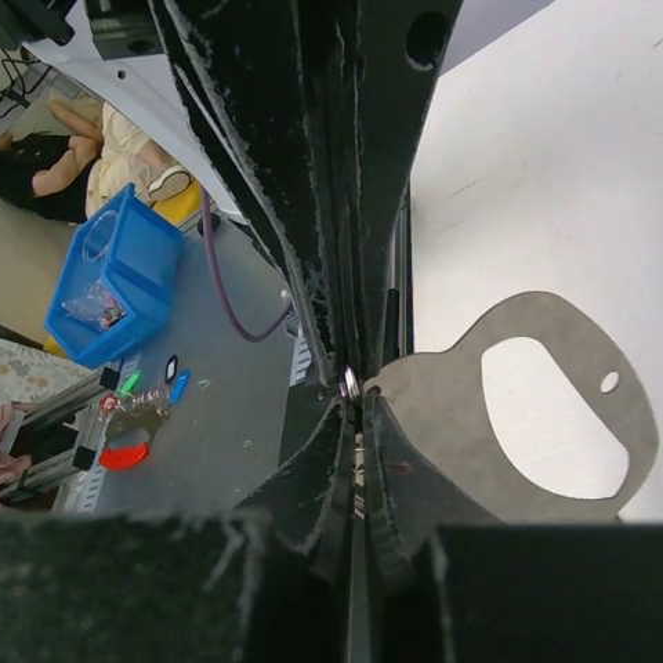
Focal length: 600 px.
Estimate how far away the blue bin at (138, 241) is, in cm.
89.8
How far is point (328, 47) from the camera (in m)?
0.097
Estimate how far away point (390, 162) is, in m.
0.111
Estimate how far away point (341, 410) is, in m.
0.130
